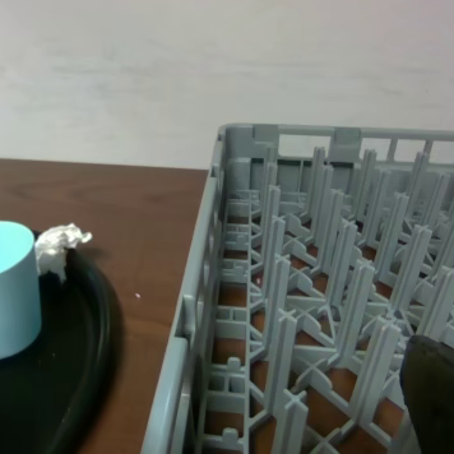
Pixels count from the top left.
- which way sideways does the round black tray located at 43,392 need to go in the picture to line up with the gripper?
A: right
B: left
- A: right
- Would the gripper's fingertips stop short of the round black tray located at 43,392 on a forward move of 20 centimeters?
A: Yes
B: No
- B: No
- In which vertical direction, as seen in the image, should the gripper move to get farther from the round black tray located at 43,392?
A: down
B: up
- B: up
